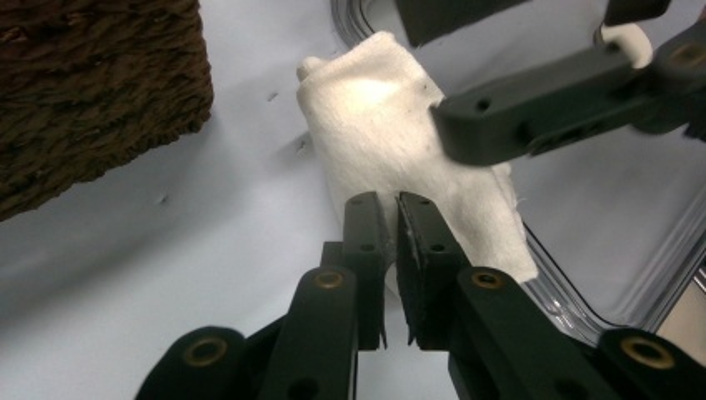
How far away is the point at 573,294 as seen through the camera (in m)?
0.146

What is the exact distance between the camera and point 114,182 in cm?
11.3

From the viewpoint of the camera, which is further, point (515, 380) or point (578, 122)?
point (578, 122)

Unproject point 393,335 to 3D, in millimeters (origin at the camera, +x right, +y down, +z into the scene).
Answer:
(14, 47, 124)

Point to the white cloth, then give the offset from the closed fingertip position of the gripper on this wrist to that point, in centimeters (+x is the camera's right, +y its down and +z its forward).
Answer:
[400, 150], offset (0.2, -1.9, -2.0)

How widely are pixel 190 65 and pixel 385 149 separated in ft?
0.183

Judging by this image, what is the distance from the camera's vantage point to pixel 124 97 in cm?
9.0

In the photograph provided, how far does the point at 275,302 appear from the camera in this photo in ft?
0.382

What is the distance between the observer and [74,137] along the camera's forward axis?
0.091 m

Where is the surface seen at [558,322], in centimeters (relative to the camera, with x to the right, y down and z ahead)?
(8.2, 4.9, 14.2)

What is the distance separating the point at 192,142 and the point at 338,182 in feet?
0.193

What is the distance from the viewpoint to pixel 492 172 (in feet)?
0.316

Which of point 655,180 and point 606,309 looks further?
point 655,180

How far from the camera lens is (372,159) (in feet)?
0.306

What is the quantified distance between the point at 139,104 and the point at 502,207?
10.0cm

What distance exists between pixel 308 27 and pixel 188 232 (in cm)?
9.7

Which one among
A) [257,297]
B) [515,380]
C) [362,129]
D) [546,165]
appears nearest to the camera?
[515,380]

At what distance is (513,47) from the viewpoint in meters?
0.183
